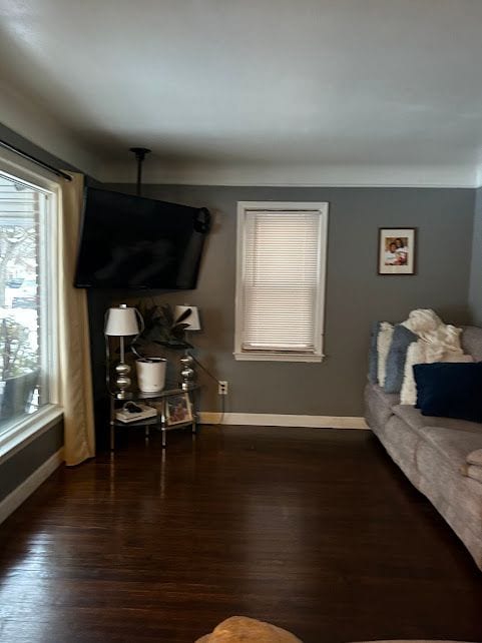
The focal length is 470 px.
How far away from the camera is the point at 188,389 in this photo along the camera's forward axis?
3.88 m

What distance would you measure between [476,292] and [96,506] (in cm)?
331

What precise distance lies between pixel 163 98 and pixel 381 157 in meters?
1.87

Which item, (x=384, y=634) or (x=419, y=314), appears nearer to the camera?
(x=384, y=634)

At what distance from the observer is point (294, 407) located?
422 centimetres

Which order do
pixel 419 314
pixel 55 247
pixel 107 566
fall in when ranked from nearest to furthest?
pixel 107 566 → pixel 55 247 → pixel 419 314

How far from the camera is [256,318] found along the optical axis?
4172 millimetres

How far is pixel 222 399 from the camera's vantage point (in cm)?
423

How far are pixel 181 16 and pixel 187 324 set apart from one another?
2459mm

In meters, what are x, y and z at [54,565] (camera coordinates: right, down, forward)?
(-0.86, 1.13, 2.16)

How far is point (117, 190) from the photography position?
13.5 ft

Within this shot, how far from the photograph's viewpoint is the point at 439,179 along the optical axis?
3.97 metres

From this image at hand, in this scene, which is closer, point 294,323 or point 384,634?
point 384,634

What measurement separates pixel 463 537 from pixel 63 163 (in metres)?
3.29

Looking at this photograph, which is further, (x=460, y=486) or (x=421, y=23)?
(x=460, y=486)

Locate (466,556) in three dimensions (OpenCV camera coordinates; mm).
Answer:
(1107, 1154, 2297)

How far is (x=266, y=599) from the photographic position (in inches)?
77.5

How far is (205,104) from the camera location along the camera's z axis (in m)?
2.59

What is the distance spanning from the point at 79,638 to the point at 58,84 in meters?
2.49

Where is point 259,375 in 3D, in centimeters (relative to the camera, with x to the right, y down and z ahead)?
(16, 48, 420)

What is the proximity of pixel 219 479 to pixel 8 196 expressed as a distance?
2.20 metres

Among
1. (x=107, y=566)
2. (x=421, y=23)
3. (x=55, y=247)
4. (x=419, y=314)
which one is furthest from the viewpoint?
(x=419, y=314)

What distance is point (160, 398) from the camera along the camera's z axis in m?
3.85
